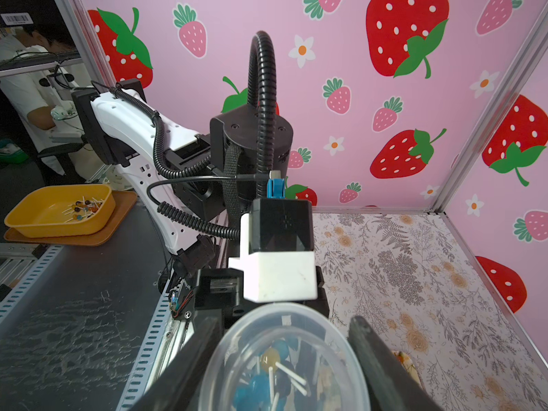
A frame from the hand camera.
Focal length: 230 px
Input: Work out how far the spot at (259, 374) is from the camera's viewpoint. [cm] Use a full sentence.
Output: The distance between the lens and the spot at (259, 374) is 9.4 centimetres.
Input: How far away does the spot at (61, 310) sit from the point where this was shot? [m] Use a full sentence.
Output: The distance from the camera to the spot at (61, 310) is 0.566 metres.
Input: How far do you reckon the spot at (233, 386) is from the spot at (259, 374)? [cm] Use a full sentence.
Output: The vector from the spot at (233, 386) to the spot at (259, 374) has a length of 1.1 centimetres.
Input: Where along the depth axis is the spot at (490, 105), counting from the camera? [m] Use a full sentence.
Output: In camera coordinates, the spot at (490, 105) has a depth of 0.589 metres.
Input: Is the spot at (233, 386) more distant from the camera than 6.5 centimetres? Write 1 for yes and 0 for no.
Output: 1
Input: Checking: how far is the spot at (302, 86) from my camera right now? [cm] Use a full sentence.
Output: The spot at (302, 86) is at a depth of 59.1 centimetres.
